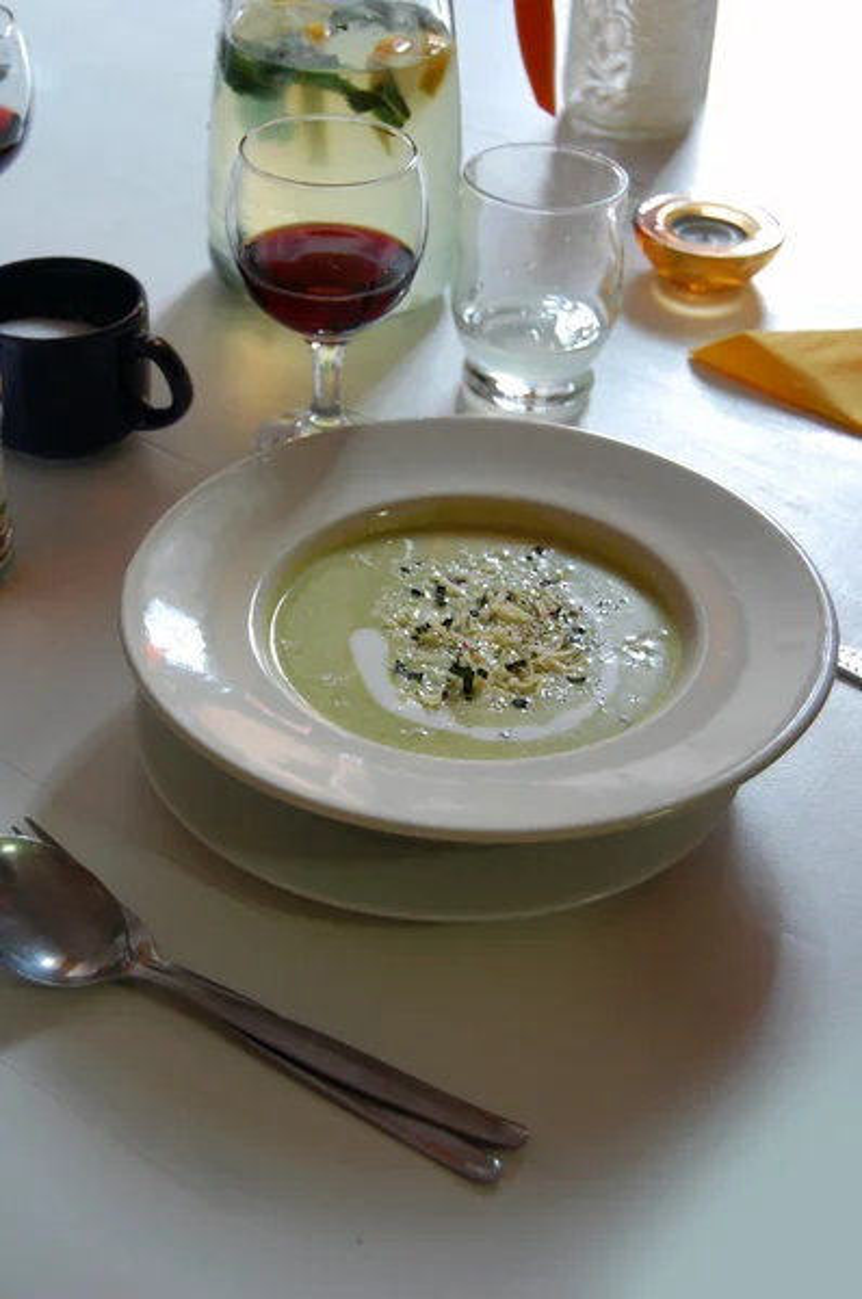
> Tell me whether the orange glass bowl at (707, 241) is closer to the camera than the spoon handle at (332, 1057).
No
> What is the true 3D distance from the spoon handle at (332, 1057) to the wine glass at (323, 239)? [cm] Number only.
38.2
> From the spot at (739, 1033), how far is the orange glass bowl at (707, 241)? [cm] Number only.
53.4
